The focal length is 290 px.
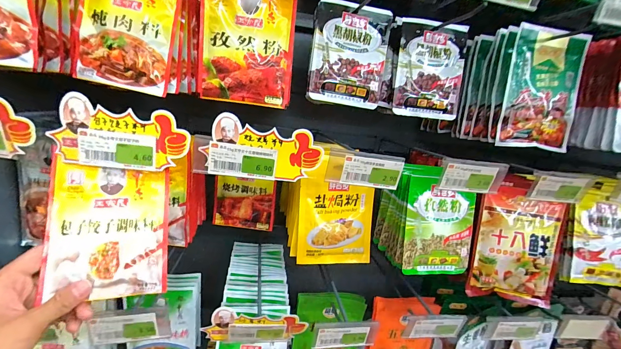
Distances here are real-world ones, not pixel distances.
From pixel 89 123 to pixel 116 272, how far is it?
0.165 meters

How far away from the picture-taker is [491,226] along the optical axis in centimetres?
49.1

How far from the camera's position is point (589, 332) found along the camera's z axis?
503 millimetres

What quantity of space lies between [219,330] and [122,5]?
44.3cm

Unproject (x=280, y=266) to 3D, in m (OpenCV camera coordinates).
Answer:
(-0.064, 0.199, 0.627)

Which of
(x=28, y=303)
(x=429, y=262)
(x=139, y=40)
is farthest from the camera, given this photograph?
(x=429, y=262)

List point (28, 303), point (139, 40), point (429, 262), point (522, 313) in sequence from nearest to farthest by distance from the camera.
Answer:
point (28, 303)
point (139, 40)
point (429, 262)
point (522, 313)

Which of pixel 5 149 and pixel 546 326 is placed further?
pixel 546 326

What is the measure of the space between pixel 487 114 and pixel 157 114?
1.760ft

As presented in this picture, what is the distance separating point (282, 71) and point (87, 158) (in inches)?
9.95

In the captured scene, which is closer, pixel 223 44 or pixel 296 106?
pixel 223 44

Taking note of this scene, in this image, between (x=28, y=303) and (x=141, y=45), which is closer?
(x=28, y=303)

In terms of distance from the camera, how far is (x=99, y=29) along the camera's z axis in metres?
0.367

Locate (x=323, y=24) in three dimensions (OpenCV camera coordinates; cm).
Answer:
(2.0, -23.8, 46.5)

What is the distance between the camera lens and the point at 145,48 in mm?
371

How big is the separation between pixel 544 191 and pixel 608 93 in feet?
0.668

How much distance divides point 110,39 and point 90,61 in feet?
0.130

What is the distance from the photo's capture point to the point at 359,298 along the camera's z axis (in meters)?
0.538

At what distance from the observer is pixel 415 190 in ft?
1.490

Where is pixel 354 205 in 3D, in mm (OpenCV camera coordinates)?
(75, 54, 502)

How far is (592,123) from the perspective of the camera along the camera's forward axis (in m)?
0.489

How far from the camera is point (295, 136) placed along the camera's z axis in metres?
0.349

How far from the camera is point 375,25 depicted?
489 millimetres
